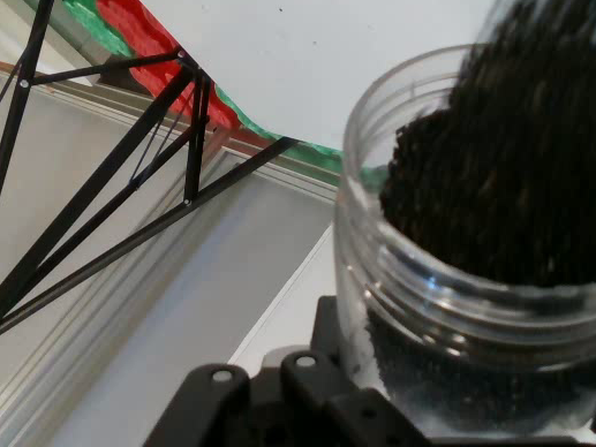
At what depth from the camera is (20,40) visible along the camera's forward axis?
4.365ft

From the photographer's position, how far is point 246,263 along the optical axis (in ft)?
3.335

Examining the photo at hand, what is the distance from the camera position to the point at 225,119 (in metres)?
1.097

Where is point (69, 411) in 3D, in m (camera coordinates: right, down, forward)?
(-0.336, 0.278, 1.052)

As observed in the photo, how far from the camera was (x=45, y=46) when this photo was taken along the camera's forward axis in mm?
1189

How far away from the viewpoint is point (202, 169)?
3.700 feet

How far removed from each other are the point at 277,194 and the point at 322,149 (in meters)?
0.167

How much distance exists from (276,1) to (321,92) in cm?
11.0

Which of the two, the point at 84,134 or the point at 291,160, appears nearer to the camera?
the point at 291,160

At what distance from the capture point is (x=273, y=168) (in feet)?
3.390

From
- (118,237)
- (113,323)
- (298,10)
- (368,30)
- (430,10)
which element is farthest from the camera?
(118,237)

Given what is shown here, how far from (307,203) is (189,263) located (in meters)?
0.219

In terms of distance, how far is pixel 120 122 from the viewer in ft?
5.068

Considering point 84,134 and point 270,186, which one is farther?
point 84,134

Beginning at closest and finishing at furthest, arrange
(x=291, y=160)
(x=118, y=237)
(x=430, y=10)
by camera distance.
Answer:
(x=430, y=10) < (x=291, y=160) < (x=118, y=237)

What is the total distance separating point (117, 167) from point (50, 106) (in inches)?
40.44

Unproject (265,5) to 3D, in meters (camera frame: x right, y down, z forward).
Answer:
(-0.025, -0.170, 0.539)

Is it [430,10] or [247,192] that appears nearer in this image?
[430,10]

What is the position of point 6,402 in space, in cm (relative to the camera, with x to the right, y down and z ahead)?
(-44.2, 27.2, 108.4)

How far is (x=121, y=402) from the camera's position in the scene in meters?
0.993

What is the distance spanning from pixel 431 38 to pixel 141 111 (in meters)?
1.079

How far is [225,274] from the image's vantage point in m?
1.030

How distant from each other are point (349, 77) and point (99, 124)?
1.153 m
